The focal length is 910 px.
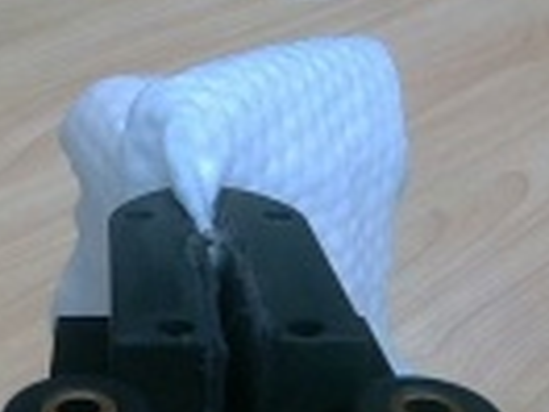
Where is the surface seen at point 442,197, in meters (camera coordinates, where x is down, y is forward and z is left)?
(-0.003, 0.371, -0.064)

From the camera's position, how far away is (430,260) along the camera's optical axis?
347 millimetres

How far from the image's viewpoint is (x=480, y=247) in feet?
1.162

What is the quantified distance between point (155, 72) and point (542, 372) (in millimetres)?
205

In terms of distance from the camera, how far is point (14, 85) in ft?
1.299

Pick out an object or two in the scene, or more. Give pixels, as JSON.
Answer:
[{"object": "tissue", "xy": [276, 131]}]

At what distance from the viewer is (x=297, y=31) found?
441mm

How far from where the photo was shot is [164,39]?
427 mm

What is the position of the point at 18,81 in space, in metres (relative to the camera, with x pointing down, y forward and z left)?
(-0.057, 0.398, 0.116)

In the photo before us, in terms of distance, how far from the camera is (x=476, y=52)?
1.442 feet

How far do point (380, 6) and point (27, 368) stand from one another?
26.0 cm

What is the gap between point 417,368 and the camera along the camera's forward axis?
31.2cm

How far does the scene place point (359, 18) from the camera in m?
0.450
